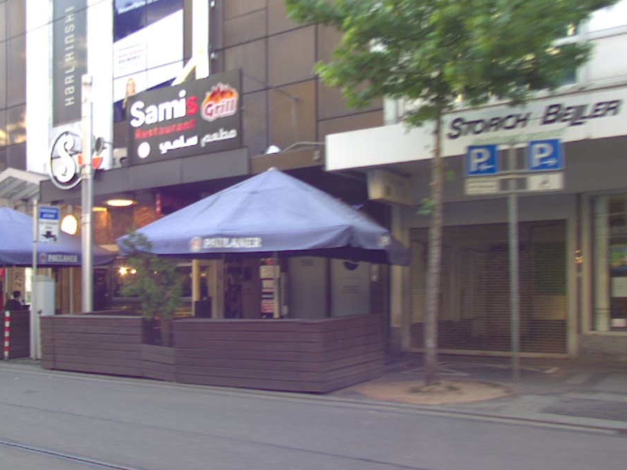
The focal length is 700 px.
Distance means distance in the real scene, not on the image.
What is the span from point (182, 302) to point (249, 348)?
1.58 meters

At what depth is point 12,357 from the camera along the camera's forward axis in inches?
530

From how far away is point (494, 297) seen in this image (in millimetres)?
19865

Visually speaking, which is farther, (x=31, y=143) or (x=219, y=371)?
(x=31, y=143)

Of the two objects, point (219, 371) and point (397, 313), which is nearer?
point (219, 371)

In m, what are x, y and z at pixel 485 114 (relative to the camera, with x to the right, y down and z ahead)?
(2.46, -1.71, 11.27)

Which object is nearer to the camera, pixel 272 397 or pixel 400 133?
pixel 272 397

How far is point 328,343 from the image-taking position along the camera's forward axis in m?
9.62

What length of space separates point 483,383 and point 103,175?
9095mm

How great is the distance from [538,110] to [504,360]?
4.75 m

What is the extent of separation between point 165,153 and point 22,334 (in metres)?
4.77

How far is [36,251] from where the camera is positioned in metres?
14.6

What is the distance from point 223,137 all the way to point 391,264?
3.94m

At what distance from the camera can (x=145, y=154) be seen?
14644mm

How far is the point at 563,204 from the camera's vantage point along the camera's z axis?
44.0 ft

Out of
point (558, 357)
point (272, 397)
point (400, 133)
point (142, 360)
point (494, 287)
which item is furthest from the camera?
point (494, 287)

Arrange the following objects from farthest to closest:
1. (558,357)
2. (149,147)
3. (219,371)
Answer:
(149,147), (558,357), (219,371)

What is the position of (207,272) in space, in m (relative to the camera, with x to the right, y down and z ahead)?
(-2.64, 0.91, 17.22)

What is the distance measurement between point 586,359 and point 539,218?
2.47m

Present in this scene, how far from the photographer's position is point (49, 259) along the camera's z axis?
14.8 metres

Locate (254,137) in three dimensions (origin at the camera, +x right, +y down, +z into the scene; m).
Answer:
(-1.40, -2.19, 16.39)

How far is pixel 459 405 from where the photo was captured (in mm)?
8721

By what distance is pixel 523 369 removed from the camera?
12.2 meters
